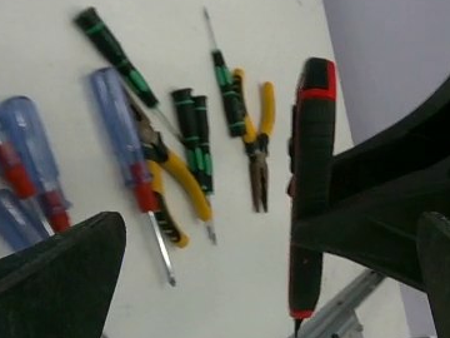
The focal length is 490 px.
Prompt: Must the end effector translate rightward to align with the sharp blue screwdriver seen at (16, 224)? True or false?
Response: false

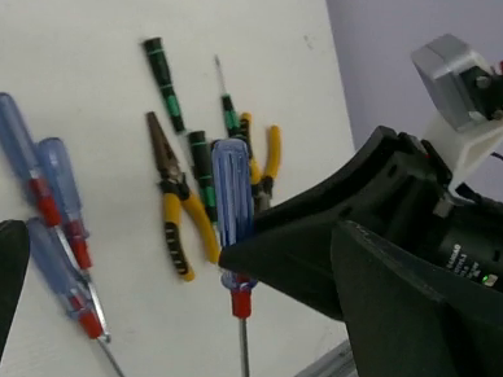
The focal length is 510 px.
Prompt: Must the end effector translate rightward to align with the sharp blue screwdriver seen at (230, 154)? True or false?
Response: true

